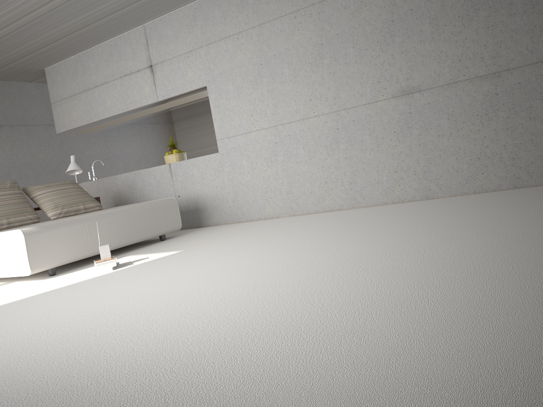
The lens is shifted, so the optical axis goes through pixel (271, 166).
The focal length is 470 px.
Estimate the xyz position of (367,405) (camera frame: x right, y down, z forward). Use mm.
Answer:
(246, 611, 1198)

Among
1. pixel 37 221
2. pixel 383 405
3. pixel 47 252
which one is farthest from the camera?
pixel 37 221

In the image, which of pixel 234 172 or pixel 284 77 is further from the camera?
pixel 234 172

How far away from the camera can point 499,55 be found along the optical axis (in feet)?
15.4

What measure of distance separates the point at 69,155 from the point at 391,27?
23.1 ft

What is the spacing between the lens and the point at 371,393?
49.3 inches

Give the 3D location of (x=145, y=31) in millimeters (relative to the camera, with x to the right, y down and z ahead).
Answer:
(-1903, -2025, 7054)

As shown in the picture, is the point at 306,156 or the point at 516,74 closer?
the point at 516,74

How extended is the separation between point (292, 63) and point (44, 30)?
358 cm

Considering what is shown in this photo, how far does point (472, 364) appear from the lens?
131 centimetres

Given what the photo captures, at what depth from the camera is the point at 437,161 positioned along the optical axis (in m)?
5.08

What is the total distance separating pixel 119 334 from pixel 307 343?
3.35ft

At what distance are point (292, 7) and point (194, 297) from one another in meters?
4.18

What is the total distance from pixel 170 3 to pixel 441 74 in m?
3.75

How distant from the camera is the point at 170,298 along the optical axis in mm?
2774

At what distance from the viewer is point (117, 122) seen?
831cm

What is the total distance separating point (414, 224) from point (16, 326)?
2.85m

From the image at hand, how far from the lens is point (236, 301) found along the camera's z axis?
2421mm

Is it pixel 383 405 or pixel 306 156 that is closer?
pixel 383 405

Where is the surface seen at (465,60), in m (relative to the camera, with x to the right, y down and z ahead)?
(2.00, -1.09, 4.85)

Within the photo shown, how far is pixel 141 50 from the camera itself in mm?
7119

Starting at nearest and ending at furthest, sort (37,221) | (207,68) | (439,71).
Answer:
(439,71), (37,221), (207,68)

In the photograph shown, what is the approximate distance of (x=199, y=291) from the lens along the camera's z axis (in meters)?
2.80
